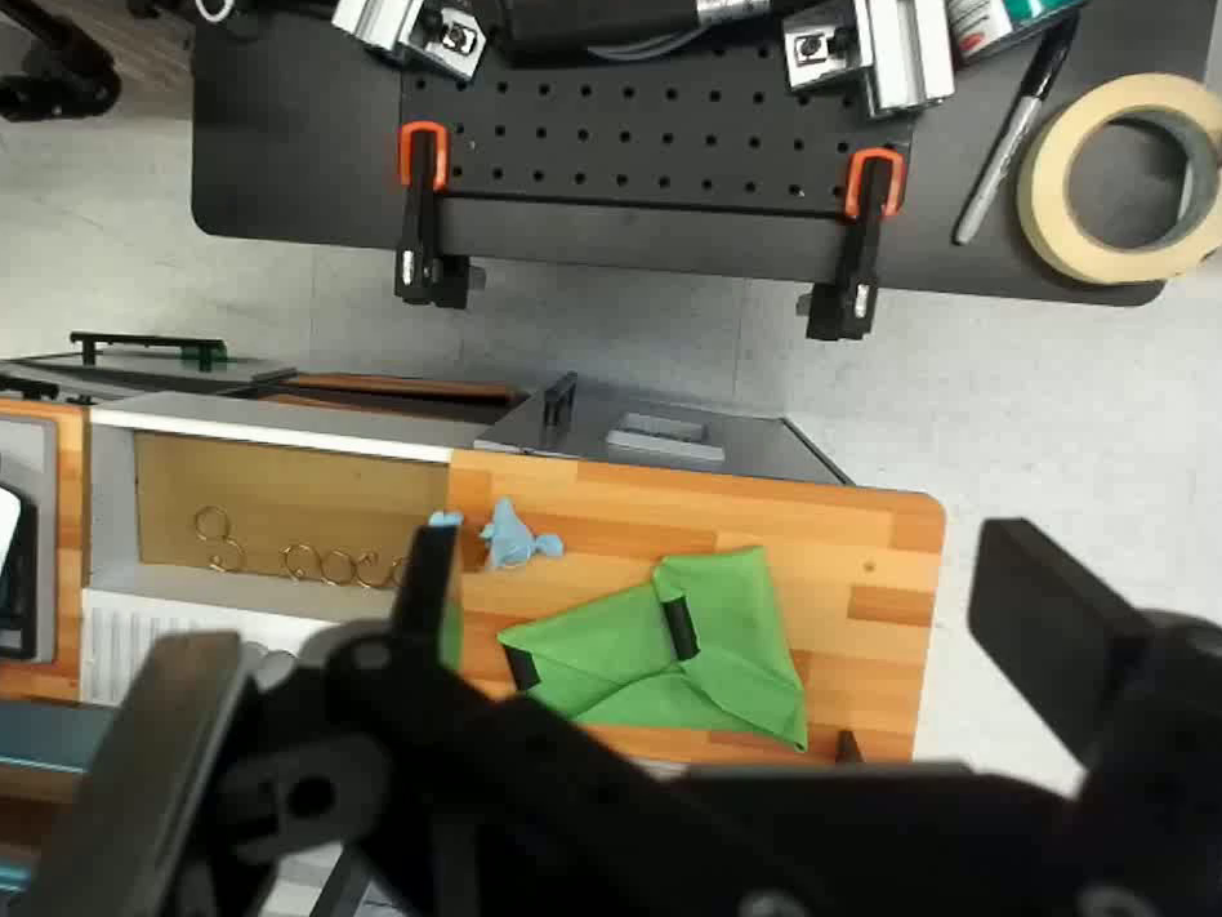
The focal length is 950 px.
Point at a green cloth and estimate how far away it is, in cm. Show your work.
Pixel: (728, 641)
Edge pixels: (512, 676), (787, 648)
Size in the image = sqrt((787 - 512)**2 + (676 - 648)**2) = 276 px
True size ~ 23.4 cm
Distance from the camera = focal length * true size / size in the image = 950 * 23.4 / 276 = 80.5 cm
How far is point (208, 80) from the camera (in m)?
0.783
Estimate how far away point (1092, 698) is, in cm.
12.8
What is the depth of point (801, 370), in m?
1.344
